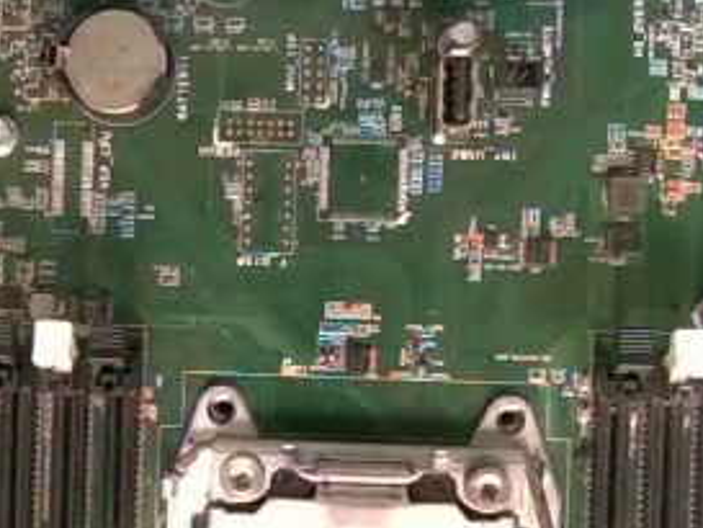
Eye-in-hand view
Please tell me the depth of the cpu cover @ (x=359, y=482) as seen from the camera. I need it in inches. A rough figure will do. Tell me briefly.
Seen from the camera, the cpu cover @ (x=359, y=482) lies at a depth of 8 inches.
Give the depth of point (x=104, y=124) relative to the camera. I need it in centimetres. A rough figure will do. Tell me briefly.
Measured from the camera, point (x=104, y=124) is 20 centimetres away.
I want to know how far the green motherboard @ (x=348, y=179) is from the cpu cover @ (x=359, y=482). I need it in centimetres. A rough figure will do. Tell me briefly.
A string stretched from the green motherboard @ (x=348, y=179) to the cpu cover @ (x=359, y=482) would measure 6 centimetres.
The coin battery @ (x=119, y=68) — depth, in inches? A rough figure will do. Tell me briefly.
The coin battery @ (x=119, y=68) is at a depth of 8 inches.
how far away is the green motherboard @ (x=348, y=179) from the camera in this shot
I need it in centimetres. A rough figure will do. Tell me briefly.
The green motherboard @ (x=348, y=179) is at a depth of 20 centimetres.
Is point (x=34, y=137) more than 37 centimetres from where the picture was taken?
No.
